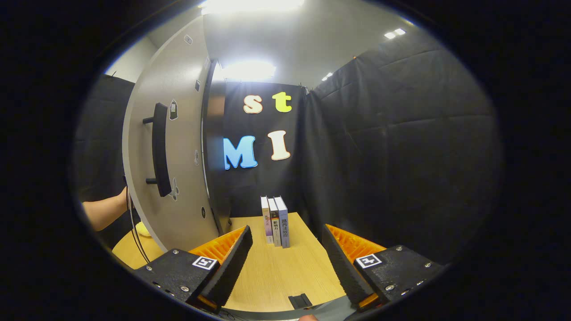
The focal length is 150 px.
the point at (216, 217)-to-point at (370, 224) depth gap ... 5.9 inches
the point at (288, 258)-to-point at (283, 84) depth gap ... 32.6 inches
the point at (395, 184)-to-point at (354, 186) depth gap ... 10.2 inches
